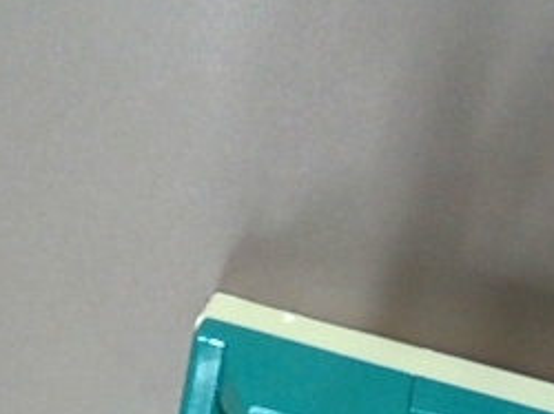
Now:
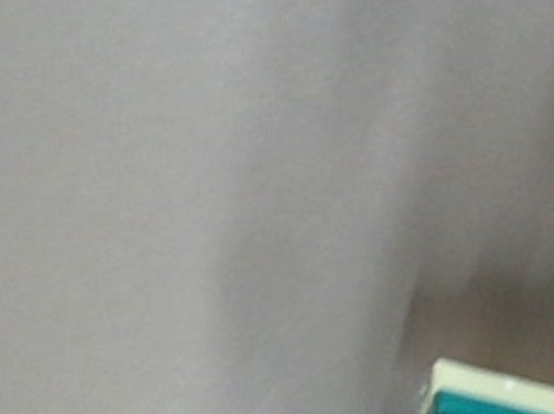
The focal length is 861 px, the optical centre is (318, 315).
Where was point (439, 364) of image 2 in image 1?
[216, 297]
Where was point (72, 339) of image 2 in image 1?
out of view
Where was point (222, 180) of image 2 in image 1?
out of view
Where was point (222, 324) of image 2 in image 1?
out of view
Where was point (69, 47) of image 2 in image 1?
out of view
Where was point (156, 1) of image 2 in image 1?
out of view
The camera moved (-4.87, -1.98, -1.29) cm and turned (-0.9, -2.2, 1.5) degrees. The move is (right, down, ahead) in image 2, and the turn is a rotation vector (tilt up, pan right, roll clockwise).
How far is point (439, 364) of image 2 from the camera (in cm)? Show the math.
In image 1: (216, 297)
Lens distortion: small
Corrected for the turn = (216, 297) rotated by (0.9, 2.2, -1.5) degrees = (249, 286)
Shift in x = 249 - 439 = -190 px
Pixels from centre = 249 - 318 = -69 px
Depth = (focal length * move right - pixels from centre * move ahead) / shift = (861 * (-4.87) - (-69) * (-1.29)) / (-190) = (-4193.07 - 89.01) / (-190) = -4282.08 / (-190) = 22.5 cm
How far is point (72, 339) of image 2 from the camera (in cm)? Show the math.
In image 1: out of view, so can't triangulate
Estimated depth ≈ 24.1 cm
